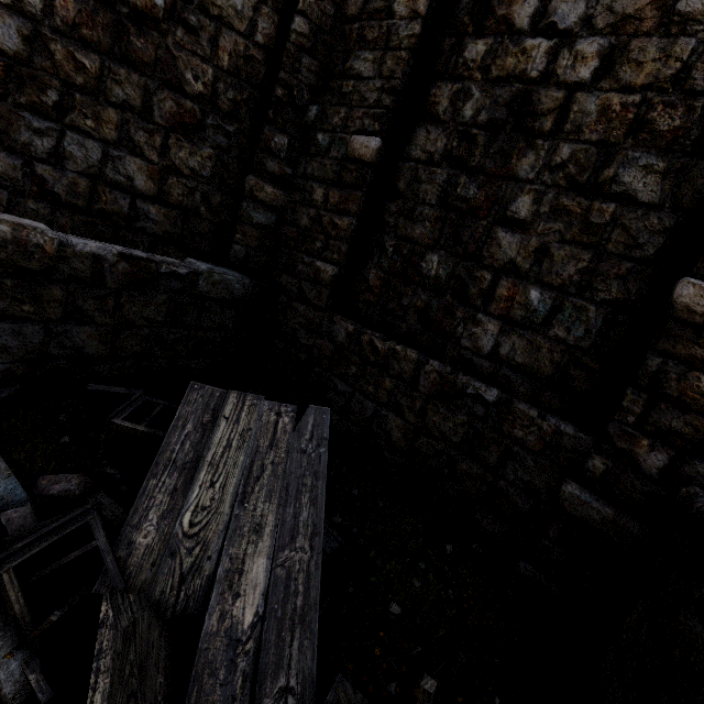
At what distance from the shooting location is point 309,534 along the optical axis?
2.78 m

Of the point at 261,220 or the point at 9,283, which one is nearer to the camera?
the point at 9,283

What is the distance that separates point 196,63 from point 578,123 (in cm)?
464

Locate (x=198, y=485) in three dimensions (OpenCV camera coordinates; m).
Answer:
(-1.24, 1.08, 2.85)

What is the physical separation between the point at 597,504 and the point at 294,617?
108 inches

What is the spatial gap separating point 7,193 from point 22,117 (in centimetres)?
92

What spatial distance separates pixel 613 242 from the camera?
3.41 m

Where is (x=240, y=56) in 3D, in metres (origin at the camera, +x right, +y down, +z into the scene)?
(-1.48, -3.92, 4.67)

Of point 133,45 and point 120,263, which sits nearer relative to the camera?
point 120,263

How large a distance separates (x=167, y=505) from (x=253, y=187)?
4.19 m

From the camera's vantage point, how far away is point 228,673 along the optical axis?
7.00 feet

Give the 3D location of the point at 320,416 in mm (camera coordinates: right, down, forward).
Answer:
(-319, 654, 3576)

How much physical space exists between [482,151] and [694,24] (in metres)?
1.87

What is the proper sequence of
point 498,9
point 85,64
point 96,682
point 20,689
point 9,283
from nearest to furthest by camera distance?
1. point 96,682
2. point 20,689
3. point 9,283
4. point 498,9
5. point 85,64

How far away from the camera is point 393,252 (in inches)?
183

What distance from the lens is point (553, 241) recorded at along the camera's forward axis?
3.68 m

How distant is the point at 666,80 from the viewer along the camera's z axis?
3.19 meters

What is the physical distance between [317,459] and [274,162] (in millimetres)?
4159

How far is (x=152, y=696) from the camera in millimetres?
1917

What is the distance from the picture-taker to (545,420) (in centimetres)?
353

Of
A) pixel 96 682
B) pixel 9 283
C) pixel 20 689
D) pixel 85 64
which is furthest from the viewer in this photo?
pixel 85 64

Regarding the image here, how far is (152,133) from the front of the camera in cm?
467

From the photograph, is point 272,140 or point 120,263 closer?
point 120,263
